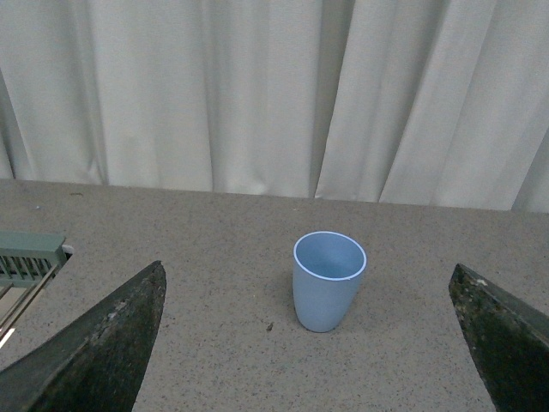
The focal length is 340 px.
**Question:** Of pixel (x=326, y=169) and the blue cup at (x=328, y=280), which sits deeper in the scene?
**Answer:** pixel (x=326, y=169)

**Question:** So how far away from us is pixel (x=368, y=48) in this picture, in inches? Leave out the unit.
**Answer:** 20.8

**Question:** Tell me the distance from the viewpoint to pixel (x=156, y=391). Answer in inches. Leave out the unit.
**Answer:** 13.5

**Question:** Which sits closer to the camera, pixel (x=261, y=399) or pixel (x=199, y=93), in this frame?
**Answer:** pixel (x=261, y=399)

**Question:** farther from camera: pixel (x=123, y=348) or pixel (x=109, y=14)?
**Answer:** pixel (x=109, y=14)

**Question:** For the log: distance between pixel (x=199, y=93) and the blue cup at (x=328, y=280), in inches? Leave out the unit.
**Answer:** 15.8

